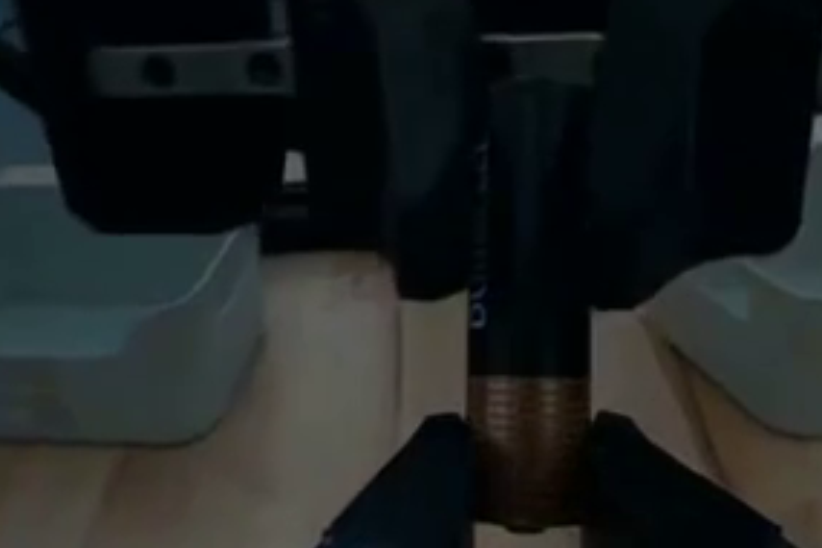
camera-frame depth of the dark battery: 0.098 m
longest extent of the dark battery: 0.048 m
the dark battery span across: 0.013 m
